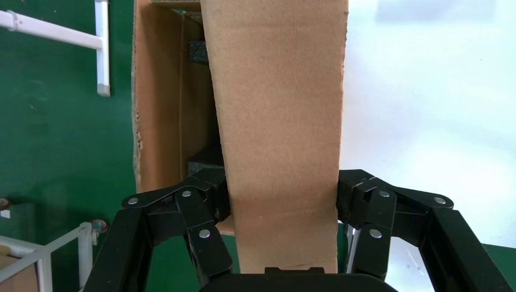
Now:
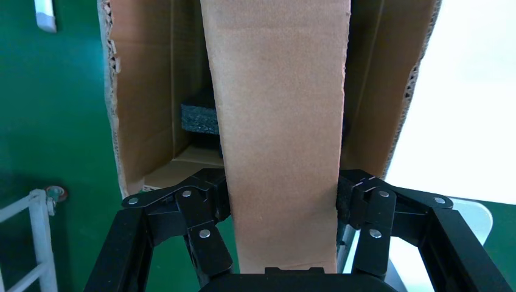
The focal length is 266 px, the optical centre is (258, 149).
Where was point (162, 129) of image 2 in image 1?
[172, 179]
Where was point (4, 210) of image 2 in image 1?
[60, 239]
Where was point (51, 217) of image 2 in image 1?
[94, 246]
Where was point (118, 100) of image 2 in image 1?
[142, 165]
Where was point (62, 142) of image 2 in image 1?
[108, 182]
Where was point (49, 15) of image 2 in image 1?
[106, 85]
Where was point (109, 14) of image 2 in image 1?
[137, 118]
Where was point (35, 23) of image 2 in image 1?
[96, 91]
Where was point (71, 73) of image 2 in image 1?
[118, 127]
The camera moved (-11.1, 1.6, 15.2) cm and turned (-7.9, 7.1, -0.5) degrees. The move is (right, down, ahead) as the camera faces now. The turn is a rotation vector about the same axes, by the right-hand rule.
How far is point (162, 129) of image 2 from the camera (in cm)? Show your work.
In image 1: (172, 179)
Lens distortion: small
Corrected for the turn = (172, 179) rotated by (7.9, -7.1, 0.5) degrees = (134, 142)
Disparity in x = 134 - 162 = -28 px
Pixels from centre = 134 - 258 = -124 px
Depth = (focal length * move right - pixels from centre * move ahead) / disparity = (266 * (-11.1) - (-124) * 15.2) / (-28) = (-2952.6 - (-1884.8)) / (-28) = -1067.8 / (-28) = 38.1 cm
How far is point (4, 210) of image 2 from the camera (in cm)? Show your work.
In image 1: (60, 239)
Lens distortion: small
Corrected for the turn = (60, 239) rotated by (7.9, -7.1, 0.5) degrees = (12, 205)
Disparity in x = 12 - 4 = 8 px, too small to triangulate
Depth by eye: about 101.2 cm
